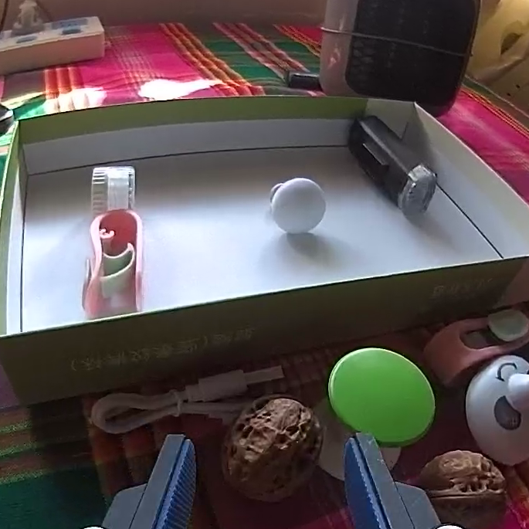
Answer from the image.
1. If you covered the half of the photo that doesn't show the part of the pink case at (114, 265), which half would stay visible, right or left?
left
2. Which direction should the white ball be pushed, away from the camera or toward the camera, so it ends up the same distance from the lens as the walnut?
toward the camera
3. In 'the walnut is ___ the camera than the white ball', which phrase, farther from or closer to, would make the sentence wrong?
farther from
